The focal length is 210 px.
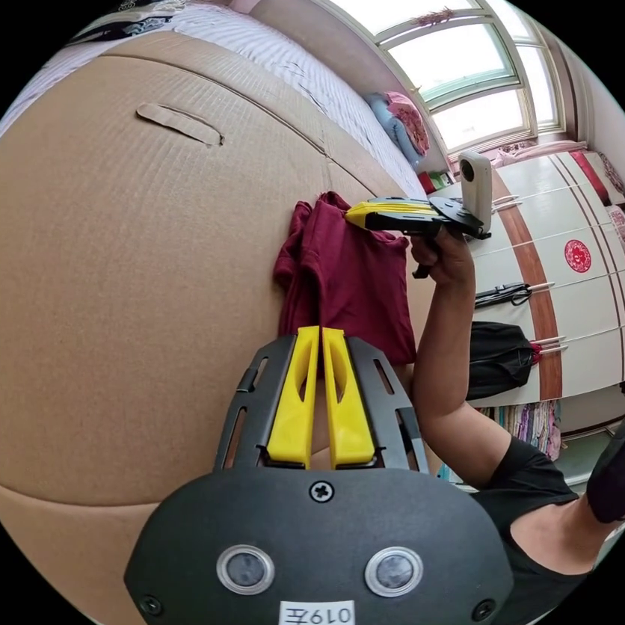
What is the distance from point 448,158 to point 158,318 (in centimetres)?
381.5

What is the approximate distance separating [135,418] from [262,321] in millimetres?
137

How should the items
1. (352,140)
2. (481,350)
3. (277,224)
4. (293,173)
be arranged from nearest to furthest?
(277,224), (293,173), (352,140), (481,350)

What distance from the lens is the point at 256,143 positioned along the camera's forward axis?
254mm

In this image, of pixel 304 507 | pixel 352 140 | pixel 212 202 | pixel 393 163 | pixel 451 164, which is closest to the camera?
pixel 304 507

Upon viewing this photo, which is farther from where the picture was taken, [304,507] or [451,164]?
[451,164]

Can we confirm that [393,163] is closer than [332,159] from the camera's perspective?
No

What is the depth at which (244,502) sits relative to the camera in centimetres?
4.0

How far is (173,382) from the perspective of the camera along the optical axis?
12.9 centimetres

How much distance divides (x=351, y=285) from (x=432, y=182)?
337.4cm

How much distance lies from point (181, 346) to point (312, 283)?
0.470 ft

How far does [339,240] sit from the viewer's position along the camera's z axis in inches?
10.80

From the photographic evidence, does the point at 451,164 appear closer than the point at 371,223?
No

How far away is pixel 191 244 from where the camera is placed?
16.3 cm

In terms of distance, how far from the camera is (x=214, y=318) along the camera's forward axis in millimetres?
166

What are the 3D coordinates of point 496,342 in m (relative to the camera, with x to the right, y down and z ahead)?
(1.877, 0.263, 1.643)

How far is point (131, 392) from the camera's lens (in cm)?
10.5

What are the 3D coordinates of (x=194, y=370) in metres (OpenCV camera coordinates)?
(-0.090, 0.043, 0.143)

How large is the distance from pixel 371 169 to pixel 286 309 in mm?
690

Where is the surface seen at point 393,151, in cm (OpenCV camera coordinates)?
(62.7, -128.7, 132.3)

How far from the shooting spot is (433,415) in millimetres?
361

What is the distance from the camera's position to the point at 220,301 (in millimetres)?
173

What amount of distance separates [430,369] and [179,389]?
407 millimetres
